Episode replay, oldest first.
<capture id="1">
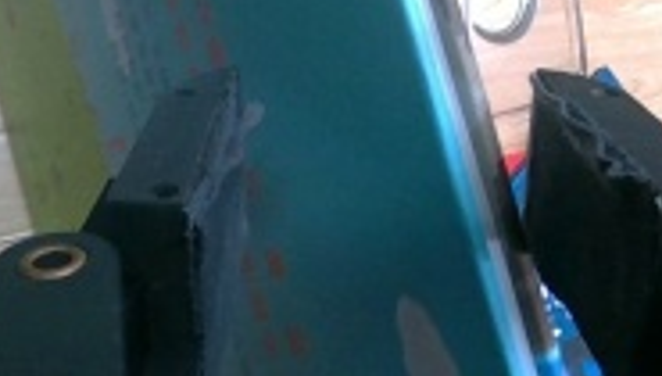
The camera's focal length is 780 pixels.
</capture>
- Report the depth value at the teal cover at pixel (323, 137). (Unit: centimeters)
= 11.9
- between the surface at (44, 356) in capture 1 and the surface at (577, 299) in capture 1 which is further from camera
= surface at (577, 299) in capture 1
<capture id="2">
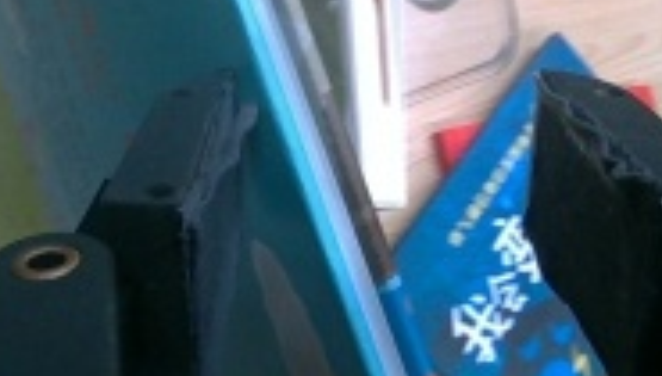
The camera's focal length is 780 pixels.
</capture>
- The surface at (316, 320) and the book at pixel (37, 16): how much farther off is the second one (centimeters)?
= 6.5
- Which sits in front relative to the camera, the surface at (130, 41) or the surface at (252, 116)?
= surface at (252, 116)
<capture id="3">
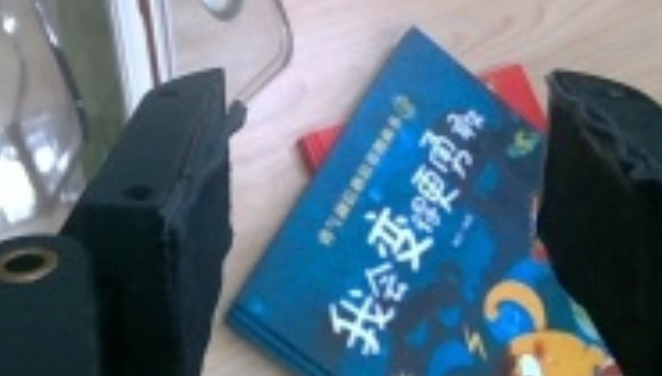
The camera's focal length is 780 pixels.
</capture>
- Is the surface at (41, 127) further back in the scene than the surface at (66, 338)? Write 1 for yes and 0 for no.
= 1
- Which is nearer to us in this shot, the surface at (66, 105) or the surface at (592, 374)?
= surface at (66, 105)
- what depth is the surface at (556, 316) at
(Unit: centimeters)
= 47.4
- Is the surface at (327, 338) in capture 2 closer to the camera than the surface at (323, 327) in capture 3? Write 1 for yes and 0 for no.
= 1
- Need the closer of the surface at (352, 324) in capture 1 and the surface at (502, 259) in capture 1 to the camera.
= surface at (502, 259) in capture 1
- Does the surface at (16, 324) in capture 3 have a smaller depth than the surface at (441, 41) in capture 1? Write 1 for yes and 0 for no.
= 1
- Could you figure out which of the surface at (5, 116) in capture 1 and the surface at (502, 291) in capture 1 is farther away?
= surface at (5, 116) in capture 1
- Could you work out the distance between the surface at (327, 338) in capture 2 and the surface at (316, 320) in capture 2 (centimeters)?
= 0.3
